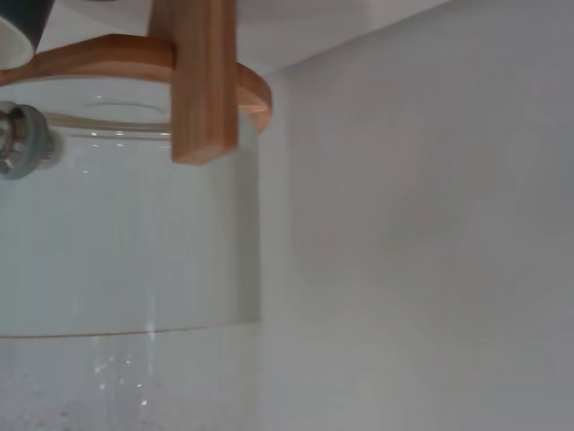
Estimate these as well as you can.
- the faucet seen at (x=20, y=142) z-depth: 9 inches
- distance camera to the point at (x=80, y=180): 9 inches
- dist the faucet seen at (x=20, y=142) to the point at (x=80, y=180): 1 inch
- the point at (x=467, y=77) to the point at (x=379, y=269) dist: 6 inches
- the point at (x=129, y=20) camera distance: 16 inches
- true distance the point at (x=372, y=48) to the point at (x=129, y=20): 8 inches
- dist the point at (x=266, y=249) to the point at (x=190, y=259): 10 inches
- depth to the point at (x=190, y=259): 10 inches
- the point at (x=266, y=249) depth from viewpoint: 19 inches
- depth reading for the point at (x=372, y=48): 18 inches
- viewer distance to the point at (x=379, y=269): 16 inches
